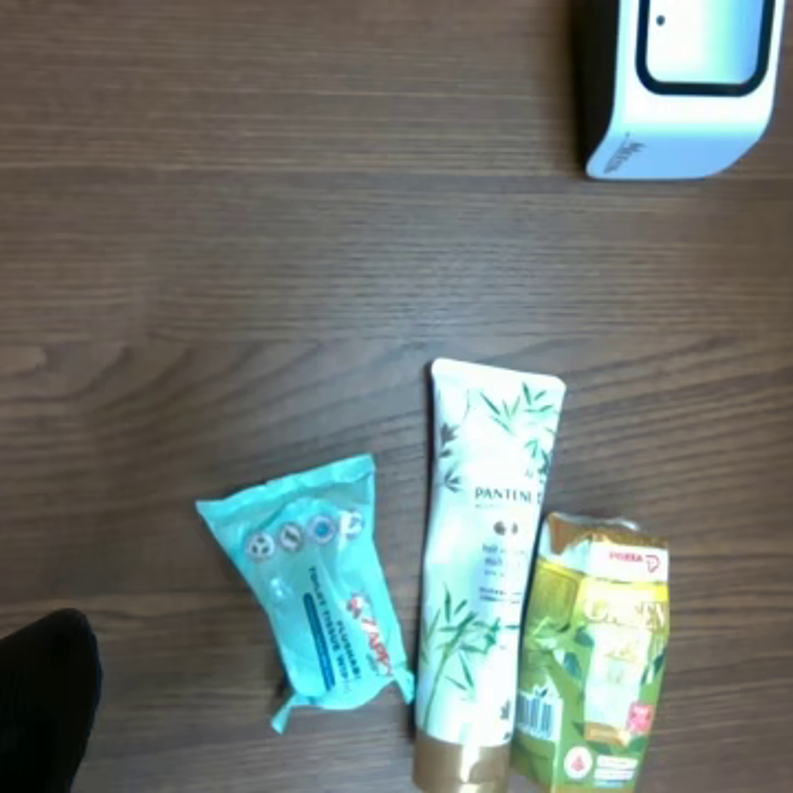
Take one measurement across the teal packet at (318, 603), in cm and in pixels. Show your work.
True span ≈ 11.4 cm
Opposite edges: (283, 479), (348, 708)
Span in the image = √((348 - 283)² + (708 - 479)²) = 238 px
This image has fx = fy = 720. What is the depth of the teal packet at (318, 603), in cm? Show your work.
Distance = focal length × true span / span in the image = 720 × 11.4 / 238 = 34.5 cm
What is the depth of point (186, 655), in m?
0.357
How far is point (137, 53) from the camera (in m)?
0.363
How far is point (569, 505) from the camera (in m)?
0.402
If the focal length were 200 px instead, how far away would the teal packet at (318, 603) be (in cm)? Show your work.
Distance = focal length × true span / span in the image = 200 × 11.4 / 238 = 9.6 cm
